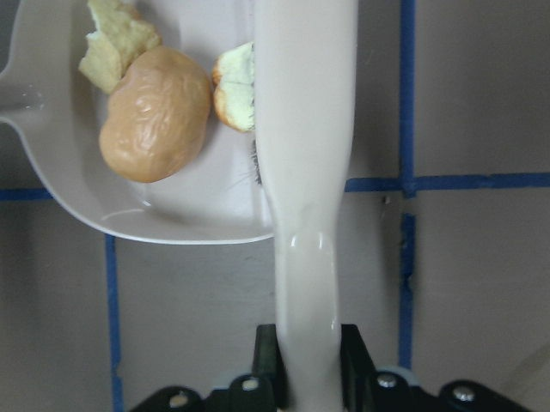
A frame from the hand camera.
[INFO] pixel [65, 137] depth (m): 0.30
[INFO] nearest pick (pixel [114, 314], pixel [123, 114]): pixel [123, 114]
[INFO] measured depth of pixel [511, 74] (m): 0.28
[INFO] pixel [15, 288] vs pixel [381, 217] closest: pixel [381, 217]
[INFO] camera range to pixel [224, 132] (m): 0.30
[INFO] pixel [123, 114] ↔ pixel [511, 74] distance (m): 0.26
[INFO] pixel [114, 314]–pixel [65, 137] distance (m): 0.15
